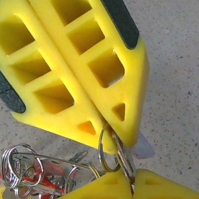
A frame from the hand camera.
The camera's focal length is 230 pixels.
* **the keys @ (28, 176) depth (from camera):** 8.0 inches.
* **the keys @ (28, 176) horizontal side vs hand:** Left.
